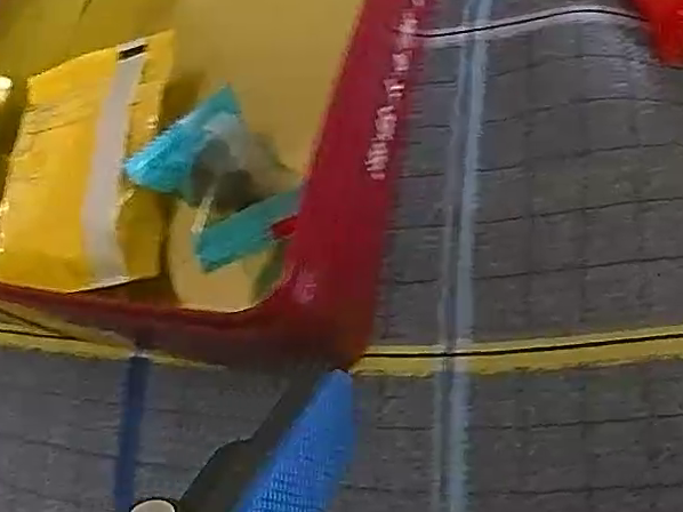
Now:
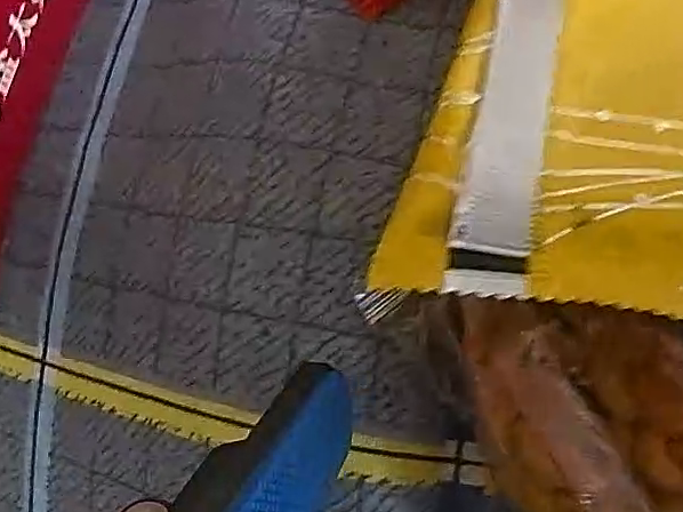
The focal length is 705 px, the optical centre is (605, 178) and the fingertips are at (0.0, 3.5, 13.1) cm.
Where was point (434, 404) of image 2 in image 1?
out of view
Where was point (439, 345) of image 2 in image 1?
out of view
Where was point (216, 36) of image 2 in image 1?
[571, 86]
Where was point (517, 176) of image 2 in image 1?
out of view
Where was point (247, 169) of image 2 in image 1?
[632, 167]
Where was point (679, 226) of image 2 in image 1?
out of view
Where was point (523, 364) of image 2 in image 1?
out of view
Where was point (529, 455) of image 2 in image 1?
out of view
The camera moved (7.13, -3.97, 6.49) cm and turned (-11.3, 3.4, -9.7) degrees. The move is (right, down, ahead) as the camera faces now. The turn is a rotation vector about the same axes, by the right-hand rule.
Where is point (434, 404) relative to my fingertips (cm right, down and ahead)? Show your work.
Same point in image 1: out of view, so can't triangulate
Depth ≈ 12.5 cm
Right of the camera ≈ -3.2 cm
Down from the camera ≈ 4.2 cm
From the fingertips = (right, down, depth) - fingertips = (-3.2, 4.2, 12.5) - (0.0, 3.5, 13.1) = (-3.2, 0.7, -0.6) cm
If I closed now, would that point be between the fingertips? maybe
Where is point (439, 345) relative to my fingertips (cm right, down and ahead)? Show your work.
Same point in image 1: out of view, so can't triangulate
Depth ≈ 12.4 cm
Right of the camera ≈ -3.0 cm
Down from the camera ≈ 3.1 cm
From the fingertips = (right, down, depth) - fingertips = (-3.0, 3.1, 12.4) - (0.0, 3.5, 13.1) = (-3.0, -0.4, -0.7) cm
If I closed now, would that point be between the fingertips? maybe
